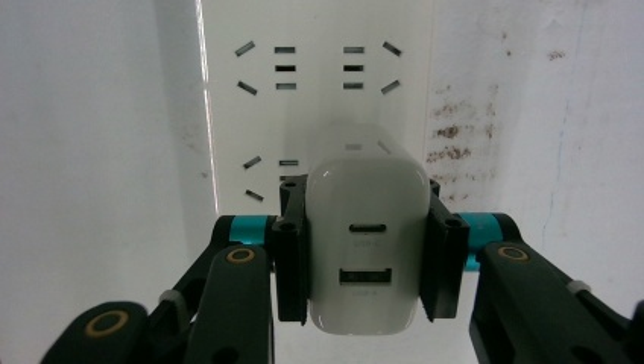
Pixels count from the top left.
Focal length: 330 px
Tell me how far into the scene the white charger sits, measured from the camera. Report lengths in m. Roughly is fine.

Approximately 0.09m.

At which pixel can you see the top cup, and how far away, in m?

This photo doesn't show any top cup.

